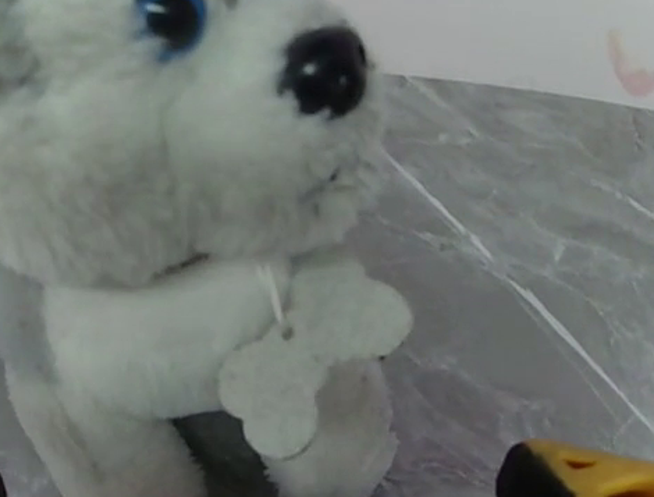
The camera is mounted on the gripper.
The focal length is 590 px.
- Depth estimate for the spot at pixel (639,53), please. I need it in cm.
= 39.4
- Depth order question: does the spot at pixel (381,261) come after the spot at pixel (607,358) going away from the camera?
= Yes.
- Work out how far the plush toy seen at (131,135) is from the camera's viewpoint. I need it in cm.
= 9.2
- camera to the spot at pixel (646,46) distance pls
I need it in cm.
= 38.8
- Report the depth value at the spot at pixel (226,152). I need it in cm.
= 9.8
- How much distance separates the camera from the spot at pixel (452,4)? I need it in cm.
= 41.3
